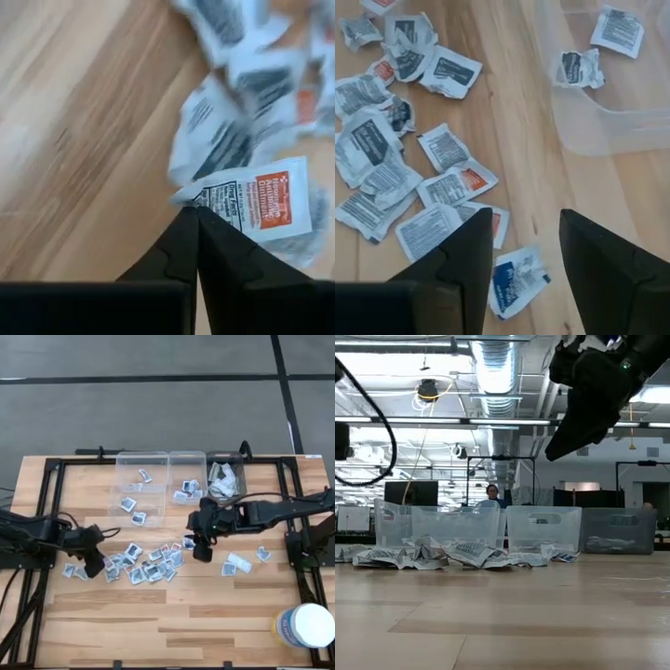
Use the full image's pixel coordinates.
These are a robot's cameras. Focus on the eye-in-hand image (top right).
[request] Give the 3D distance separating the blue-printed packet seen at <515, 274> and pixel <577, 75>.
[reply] 19.5 cm.
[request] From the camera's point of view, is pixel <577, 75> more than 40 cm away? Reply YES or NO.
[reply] NO.
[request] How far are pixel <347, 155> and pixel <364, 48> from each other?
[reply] 12.7 cm.
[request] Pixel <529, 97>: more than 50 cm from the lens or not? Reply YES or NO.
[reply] NO.
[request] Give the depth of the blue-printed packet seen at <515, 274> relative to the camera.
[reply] 22.5 cm.
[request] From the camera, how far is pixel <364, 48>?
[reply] 30.4 cm.
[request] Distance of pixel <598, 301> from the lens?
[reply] 7.5 cm.
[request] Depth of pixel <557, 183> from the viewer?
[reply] 25.9 cm.
